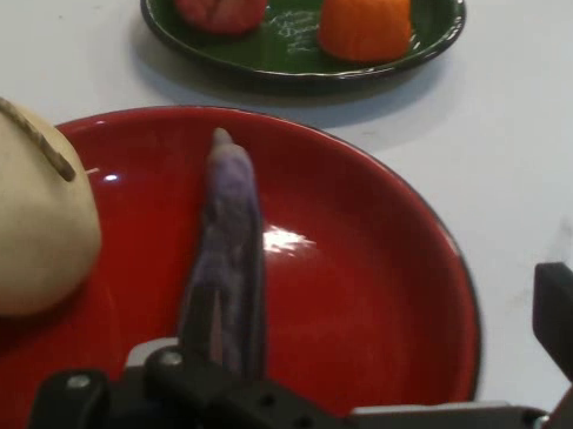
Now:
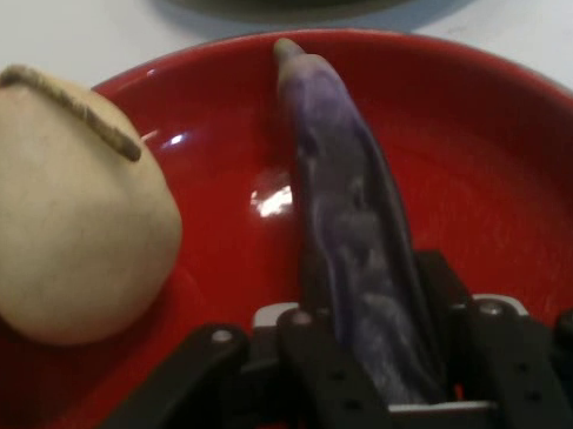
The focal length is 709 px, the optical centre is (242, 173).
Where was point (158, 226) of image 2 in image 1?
[79, 232]
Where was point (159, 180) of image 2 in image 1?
[88, 200]
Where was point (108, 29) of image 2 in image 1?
[94, 80]
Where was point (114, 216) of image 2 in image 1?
[45, 218]
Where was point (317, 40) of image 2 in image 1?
[247, 120]
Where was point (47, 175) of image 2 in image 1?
[2, 178]
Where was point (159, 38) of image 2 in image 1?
[133, 94]
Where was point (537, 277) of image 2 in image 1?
[364, 329]
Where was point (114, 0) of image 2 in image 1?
[105, 57]
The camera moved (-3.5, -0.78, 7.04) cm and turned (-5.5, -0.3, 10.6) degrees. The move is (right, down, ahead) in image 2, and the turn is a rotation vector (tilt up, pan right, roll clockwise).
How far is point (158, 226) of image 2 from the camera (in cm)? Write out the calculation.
In image 1: (79, 232)
Lens distortion: small
Without the rotation = (79, 232) rotated by (5.5, 0.3, -10.6) degrees = (91, 193)
Disparity in x = 91 - 158 = -67 px
Pixels from centre = 91 - 242 = -151 px
Depth = (focal length * move right - pixels from centre * move ahead) / disparity = (709 * (-3.5) - (-151) * 7.04) / (-67) = (-2481.5 - (-1063.04)) / (-67) = -1418.46 / (-67) = 21.2 cm
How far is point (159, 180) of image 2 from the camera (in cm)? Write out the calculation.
In image 1: (88, 200)
Lens distortion: small
Without the rotation = (88, 200) rotated by (5.5, 0.3, -10.6) degrees = (93, 160)
Disparity in x = 93 - 159 = -66 px
Pixels from centre = 93 - 242 = -149 px
Depth = (focal length * move right - pixels from centre * move ahead) / disparity = (709 * (-3.5) - (-149) * 7.04) / (-66) = (-2481.5 - (-1048.96)) / (-66) = -1432.54 / (-66) = 21.7 cm
